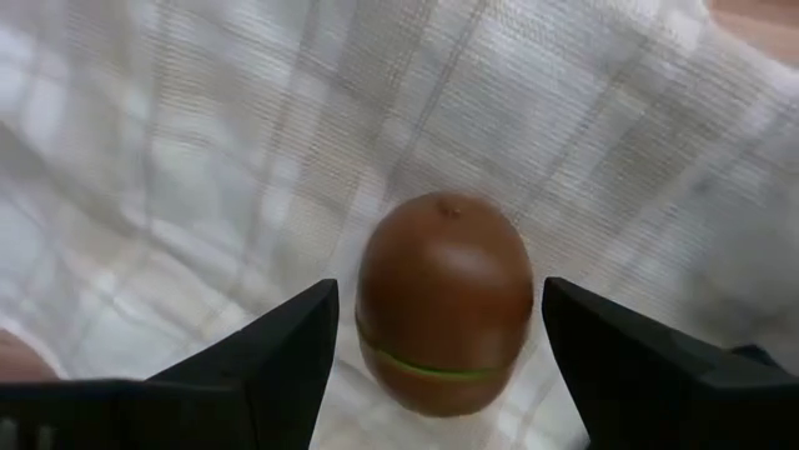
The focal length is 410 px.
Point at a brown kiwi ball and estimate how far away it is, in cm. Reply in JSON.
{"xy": [443, 300], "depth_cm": 9.6}
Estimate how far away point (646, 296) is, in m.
0.128
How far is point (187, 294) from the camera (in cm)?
16.4
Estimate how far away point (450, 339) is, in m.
0.098
